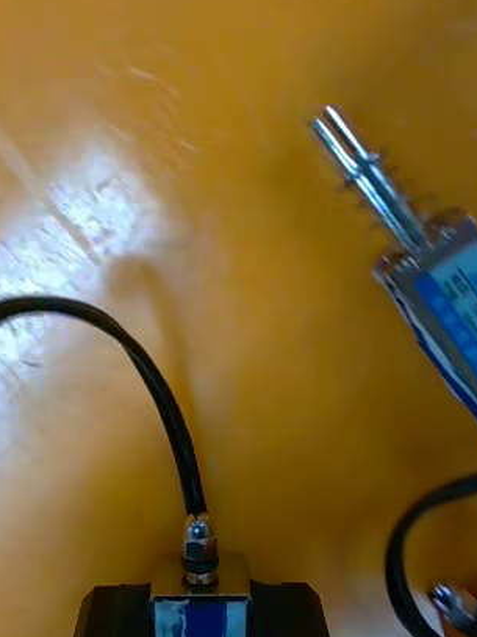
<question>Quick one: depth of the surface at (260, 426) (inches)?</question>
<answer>about 4.0 in</answer>
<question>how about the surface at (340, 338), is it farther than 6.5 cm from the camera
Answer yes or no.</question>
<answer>yes</answer>
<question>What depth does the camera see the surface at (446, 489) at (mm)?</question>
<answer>about 90 mm</answer>
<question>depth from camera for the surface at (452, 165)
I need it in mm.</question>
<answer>about 94 mm</answer>
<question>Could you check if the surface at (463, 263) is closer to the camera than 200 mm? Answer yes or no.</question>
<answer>yes</answer>
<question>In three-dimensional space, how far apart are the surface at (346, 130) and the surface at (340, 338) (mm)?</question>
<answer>about 32 mm</answer>
